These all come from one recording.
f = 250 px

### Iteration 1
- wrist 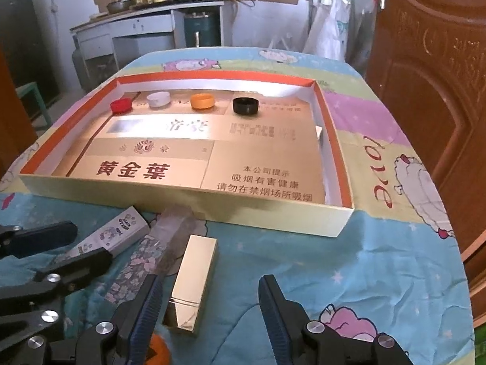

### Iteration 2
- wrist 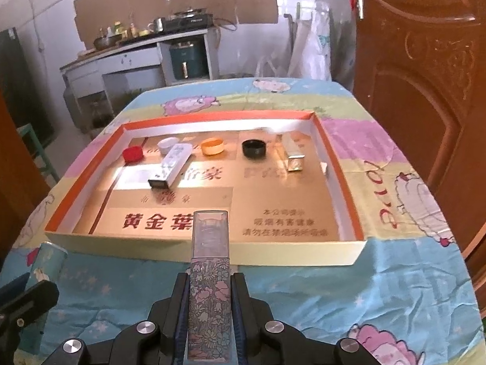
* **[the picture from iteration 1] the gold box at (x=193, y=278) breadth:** 1.8 centimeters
